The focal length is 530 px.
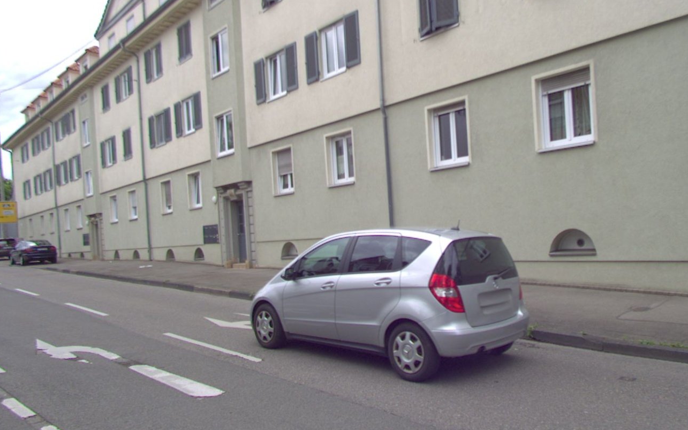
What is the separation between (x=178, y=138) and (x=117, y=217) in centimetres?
863

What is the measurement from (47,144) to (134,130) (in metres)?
16.7

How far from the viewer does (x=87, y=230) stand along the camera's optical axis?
33.2m

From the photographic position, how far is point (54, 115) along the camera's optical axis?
3719cm

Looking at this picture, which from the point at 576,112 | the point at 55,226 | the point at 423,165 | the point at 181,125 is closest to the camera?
the point at 576,112

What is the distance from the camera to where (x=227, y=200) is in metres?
20.2

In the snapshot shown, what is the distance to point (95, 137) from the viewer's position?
31.3 metres

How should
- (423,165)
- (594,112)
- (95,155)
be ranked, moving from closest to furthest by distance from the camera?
(594,112)
(423,165)
(95,155)

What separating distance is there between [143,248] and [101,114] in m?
8.69

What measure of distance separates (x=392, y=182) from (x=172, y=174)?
1331cm

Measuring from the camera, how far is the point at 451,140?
40.1 feet

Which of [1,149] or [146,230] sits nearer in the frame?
[146,230]

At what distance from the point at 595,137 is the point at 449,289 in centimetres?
614

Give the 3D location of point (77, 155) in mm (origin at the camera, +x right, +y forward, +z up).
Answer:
(-16081, 33952, 3497)

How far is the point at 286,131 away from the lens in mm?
16888

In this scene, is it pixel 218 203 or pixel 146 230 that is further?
pixel 146 230

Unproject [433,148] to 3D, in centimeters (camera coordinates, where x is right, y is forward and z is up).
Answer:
(214, 1259, 154)

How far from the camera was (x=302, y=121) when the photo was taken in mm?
16229

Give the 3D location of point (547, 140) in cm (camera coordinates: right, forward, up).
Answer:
(407, 1039, 145)

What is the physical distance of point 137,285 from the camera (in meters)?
17.5

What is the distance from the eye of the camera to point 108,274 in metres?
20.5

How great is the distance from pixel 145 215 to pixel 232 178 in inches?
353

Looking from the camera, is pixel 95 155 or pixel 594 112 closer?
pixel 594 112
